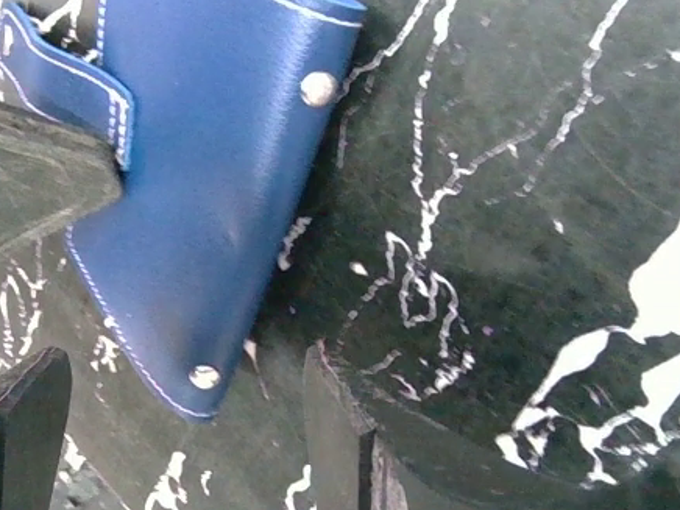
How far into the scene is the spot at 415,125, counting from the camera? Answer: 14.6 centimetres.
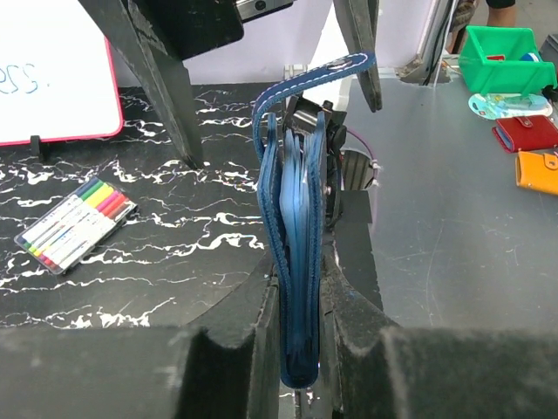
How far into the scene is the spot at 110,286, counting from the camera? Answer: 53.4 centimetres.
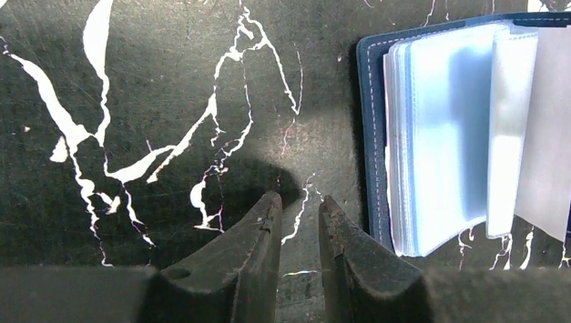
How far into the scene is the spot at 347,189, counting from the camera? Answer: 16.9 centimetres.
